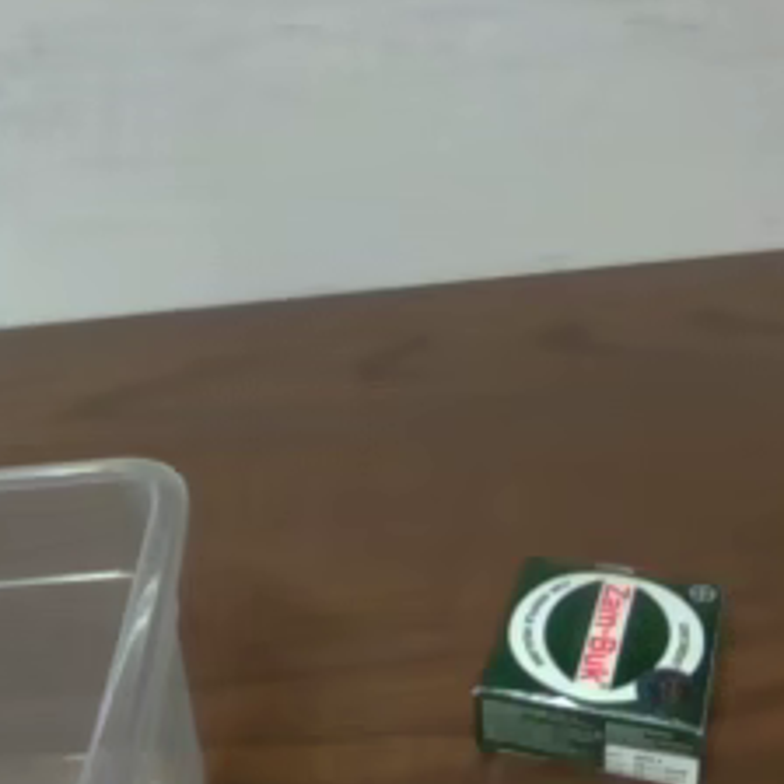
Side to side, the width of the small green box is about 0.060 m.
